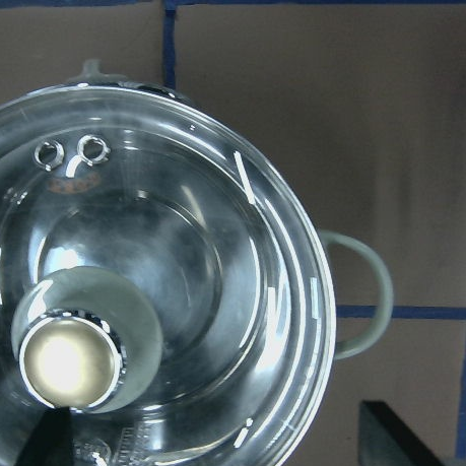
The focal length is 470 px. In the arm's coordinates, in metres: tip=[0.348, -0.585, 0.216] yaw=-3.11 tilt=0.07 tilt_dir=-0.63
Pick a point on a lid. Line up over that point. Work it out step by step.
Lid: at (115, 180)
Where the gripper would land: (208, 308)
Gap right in the image ≈ -0.062 m
Gap up in the image ≈ 0.092 m
Image right, in the arm's axes = (cos(yaw), sin(yaw)) = (cos(-3.11), sin(-3.11)) = (-1.000, -0.032)
Image up, in the arm's axes = (-sin(yaw), cos(yaw)) = (0.032, -1.000)
Move = gap right × image right + gap up × image up = -0.062 × (-1.000, -0.032) + 0.092 × (0.032, -1.000) = (0.065, -0.090) m
New position = tip + move = (0.348, -0.585) + (0.065, -0.090) = (0.413, -0.675) m
Length of the move = √(0.065² + (-0.090)²) = 0.111 m
Lined up already (within 0.02 m)? 0.111 ≥ 0.02, so no
